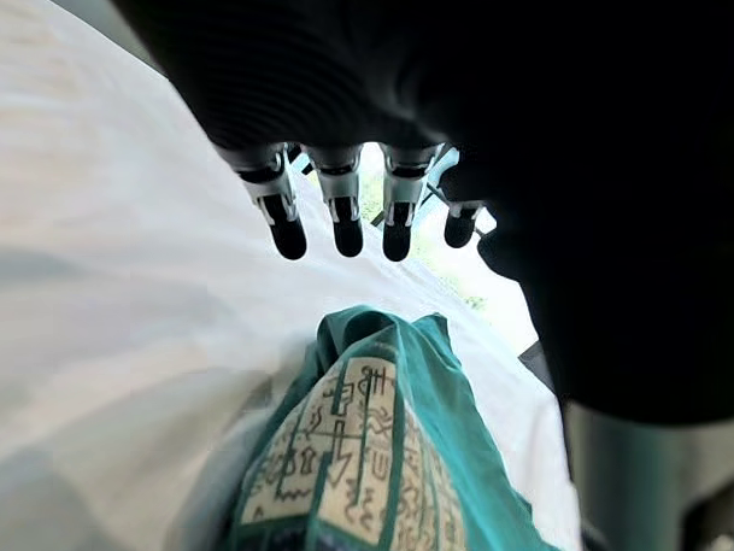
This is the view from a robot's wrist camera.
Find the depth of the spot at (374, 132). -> ~3.2 inches.
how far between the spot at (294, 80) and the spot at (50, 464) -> ~4.4 inches.
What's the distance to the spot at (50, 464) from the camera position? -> ~3.7 inches.
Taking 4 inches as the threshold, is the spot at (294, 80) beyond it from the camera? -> No.
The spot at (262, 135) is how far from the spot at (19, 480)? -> ~4.0 inches.
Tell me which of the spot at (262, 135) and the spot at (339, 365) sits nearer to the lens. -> The spot at (262, 135).
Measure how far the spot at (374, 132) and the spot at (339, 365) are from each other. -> ~3.2 inches.
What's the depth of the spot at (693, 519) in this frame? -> ~2.3 inches.
